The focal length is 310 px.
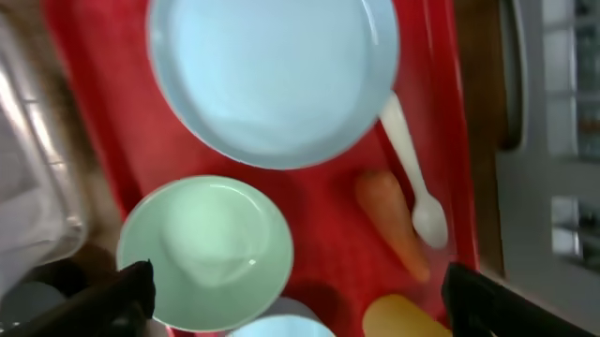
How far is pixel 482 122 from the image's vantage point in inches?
11.61

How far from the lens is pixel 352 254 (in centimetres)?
29.1

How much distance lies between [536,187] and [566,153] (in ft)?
0.136

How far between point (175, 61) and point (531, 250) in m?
0.364

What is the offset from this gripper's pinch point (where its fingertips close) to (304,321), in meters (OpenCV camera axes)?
(0.004, 0.092, 0.154)

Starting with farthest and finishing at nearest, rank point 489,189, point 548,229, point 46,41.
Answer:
point 489,189, point 548,229, point 46,41

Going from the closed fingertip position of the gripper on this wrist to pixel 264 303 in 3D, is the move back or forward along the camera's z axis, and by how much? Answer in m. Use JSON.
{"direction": "forward", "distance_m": 0.135}

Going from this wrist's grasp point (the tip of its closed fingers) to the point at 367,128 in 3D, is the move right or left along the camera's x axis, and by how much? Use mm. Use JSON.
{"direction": "right", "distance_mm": 55}

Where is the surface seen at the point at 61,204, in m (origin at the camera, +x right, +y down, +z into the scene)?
(-0.182, 0.027, 0.229)

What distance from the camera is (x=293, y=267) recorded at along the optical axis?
28.1cm

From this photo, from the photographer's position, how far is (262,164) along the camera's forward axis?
241 millimetres

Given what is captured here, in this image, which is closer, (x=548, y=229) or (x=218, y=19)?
(x=218, y=19)

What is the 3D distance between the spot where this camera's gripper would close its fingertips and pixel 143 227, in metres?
0.167

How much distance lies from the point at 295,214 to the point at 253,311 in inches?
3.35

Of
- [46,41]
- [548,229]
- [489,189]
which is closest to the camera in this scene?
[46,41]

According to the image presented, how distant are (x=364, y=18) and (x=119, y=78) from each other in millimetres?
196

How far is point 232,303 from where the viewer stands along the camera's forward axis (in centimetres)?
24.6

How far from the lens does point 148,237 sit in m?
0.230

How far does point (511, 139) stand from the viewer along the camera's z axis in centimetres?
29.8

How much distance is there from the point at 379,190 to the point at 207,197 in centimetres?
14.0

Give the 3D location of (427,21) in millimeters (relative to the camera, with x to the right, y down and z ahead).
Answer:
(110, -129, 263)

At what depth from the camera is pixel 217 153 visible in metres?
0.249

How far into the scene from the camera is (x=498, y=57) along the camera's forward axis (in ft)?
0.935

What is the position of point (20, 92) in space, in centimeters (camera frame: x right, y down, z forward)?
(-19.5, -5.4, 20.9)

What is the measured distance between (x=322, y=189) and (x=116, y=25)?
0.664 ft

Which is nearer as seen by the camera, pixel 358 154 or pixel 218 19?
pixel 218 19

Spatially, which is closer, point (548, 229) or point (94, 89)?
point (94, 89)
